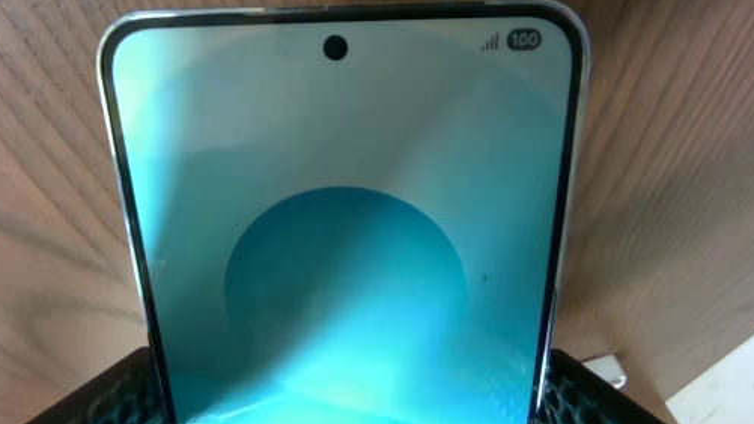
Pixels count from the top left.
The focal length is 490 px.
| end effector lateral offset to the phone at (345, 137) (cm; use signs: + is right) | 0.1 |
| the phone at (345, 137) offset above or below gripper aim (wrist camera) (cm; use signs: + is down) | -4.9 |
